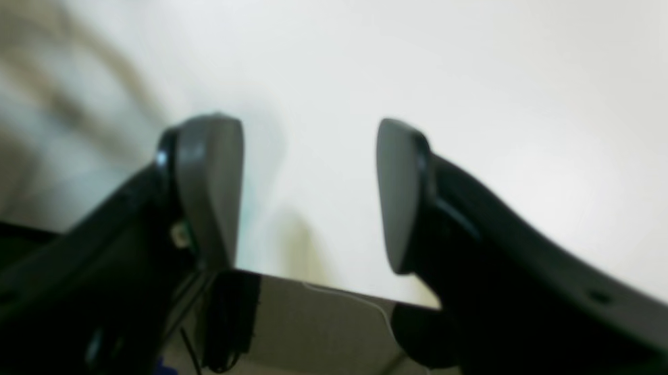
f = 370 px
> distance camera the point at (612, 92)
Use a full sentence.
In camera coordinates, the point at (612, 92) has a depth of 16.1cm.
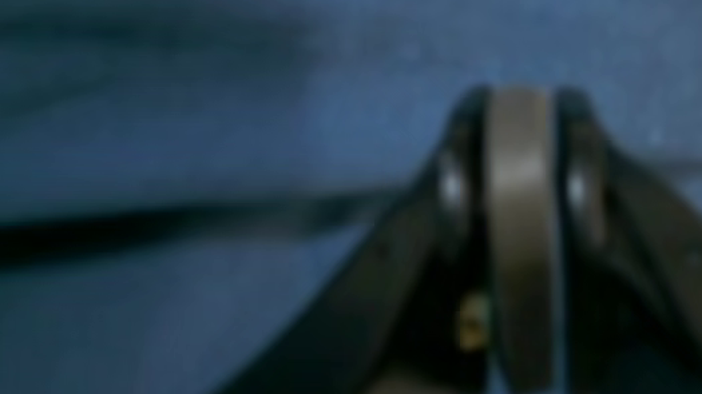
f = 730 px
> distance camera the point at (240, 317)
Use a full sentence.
In camera coordinates, the point at (240, 317) has a depth of 19.5cm.
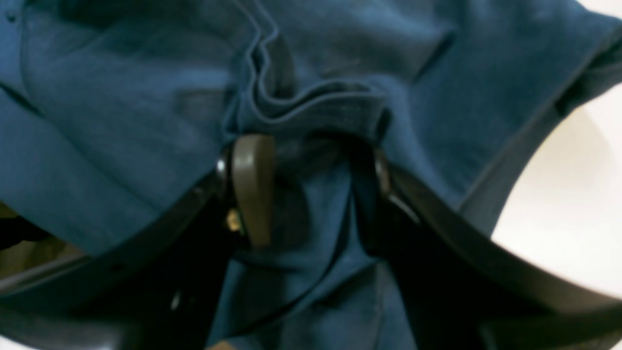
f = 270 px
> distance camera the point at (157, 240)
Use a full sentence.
In camera coordinates, the point at (157, 240) has a depth of 6.3cm.
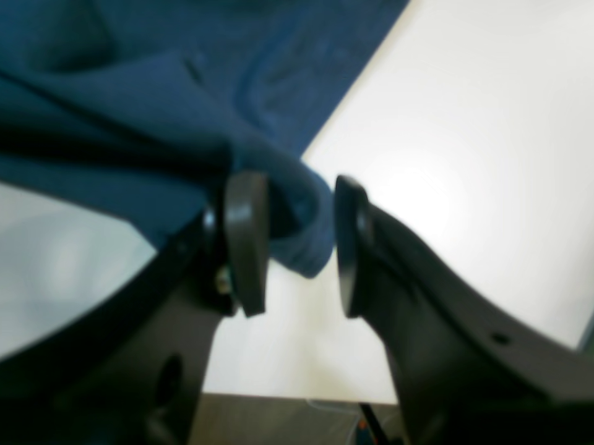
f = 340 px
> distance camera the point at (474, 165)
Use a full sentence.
In camera coordinates, the point at (474, 165) has a depth of 16.9cm.
